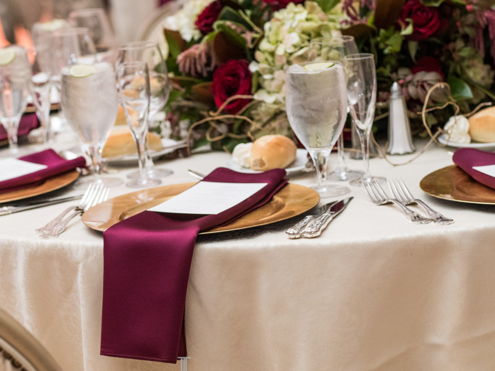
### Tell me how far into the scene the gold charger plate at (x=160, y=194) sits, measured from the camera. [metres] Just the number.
1.4

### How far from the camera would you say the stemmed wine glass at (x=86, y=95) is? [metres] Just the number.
1.5

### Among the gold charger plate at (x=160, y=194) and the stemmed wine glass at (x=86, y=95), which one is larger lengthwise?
gold charger plate

